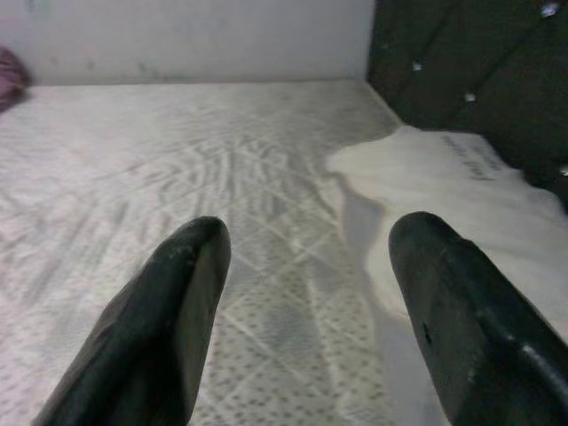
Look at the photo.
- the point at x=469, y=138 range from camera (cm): 61
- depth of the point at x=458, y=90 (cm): 78
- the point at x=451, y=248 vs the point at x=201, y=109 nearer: point at x=451, y=248
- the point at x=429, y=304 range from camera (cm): 8
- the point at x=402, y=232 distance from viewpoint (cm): 10
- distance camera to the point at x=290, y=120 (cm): 107
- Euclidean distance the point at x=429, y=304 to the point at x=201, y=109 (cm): 115
